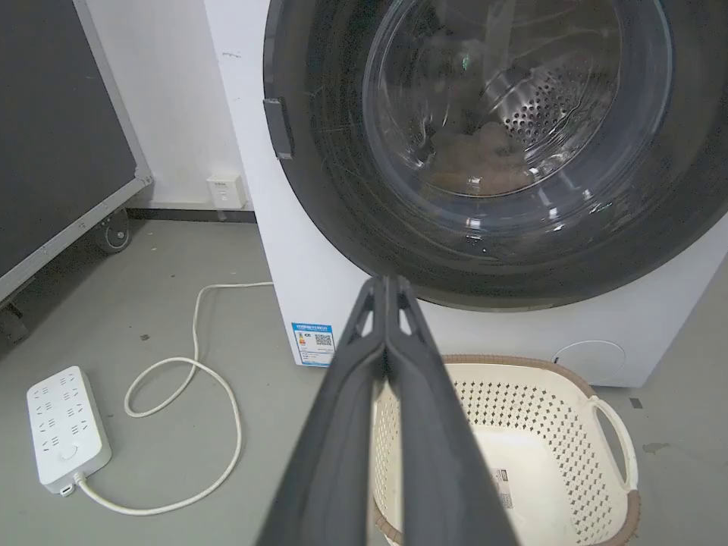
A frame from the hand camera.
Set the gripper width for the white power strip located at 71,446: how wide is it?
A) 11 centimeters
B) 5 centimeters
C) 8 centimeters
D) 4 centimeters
A
